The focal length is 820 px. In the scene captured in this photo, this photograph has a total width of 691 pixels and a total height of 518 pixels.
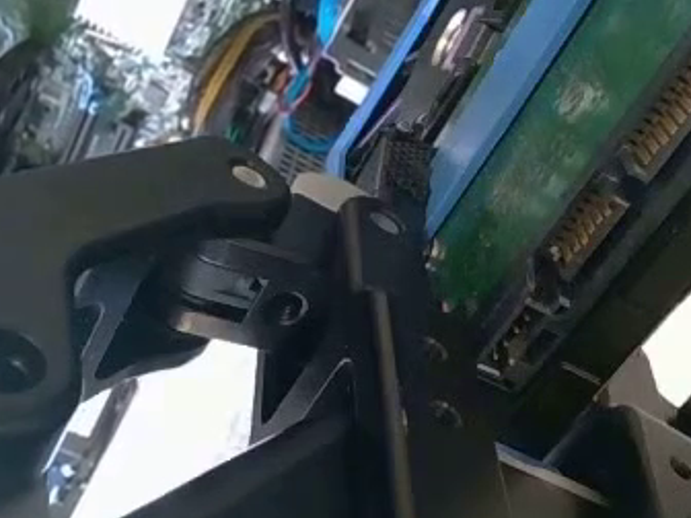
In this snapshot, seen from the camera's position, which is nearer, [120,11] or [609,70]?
[609,70]

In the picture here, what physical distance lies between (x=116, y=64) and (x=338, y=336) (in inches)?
14.34

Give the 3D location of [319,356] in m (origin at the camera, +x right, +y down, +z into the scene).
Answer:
(-0.003, 0.012, 0.101)

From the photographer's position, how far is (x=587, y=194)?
101mm

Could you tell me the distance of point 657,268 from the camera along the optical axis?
97 millimetres

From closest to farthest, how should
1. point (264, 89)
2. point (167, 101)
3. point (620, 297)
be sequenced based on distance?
point (620, 297)
point (264, 89)
point (167, 101)

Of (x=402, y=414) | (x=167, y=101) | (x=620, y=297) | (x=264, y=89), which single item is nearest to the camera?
(x=402, y=414)

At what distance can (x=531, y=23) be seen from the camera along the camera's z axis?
0.129 metres

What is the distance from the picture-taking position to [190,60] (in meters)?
0.421

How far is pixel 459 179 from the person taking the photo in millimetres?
129

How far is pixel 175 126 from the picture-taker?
1.443 ft

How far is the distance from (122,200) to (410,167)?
6.2 centimetres

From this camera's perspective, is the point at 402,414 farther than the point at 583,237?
No

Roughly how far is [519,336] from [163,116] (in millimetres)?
362

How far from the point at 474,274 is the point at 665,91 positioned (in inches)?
1.52

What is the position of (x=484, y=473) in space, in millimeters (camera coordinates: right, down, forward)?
(13, 20, 76)

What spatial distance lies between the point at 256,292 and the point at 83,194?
0.086 ft

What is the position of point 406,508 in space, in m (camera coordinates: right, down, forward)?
(0.005, 0.021, 0.069)

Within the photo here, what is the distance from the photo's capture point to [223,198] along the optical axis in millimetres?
101

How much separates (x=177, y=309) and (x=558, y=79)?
0.204 feet

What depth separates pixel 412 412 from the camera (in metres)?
0.080

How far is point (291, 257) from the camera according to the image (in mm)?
107
